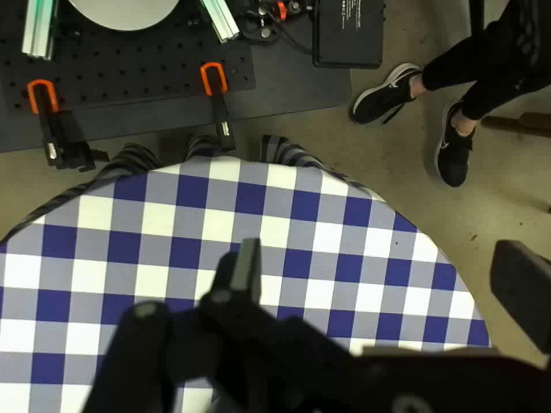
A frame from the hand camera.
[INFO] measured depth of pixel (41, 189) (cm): 127.6
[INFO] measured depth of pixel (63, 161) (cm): 53.9
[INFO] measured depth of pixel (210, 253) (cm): 59.9
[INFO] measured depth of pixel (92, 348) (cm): 59.1
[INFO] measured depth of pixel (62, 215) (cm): 56.9
